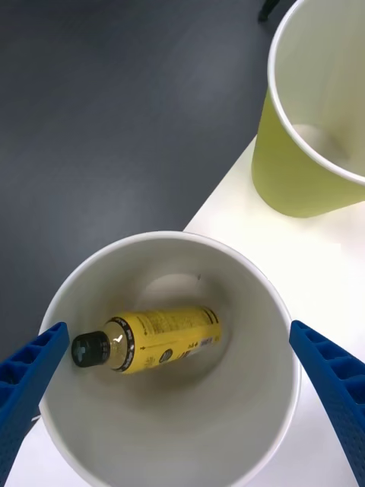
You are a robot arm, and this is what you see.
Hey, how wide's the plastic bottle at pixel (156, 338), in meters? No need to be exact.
0.06
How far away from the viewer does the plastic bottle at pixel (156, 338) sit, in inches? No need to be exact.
12
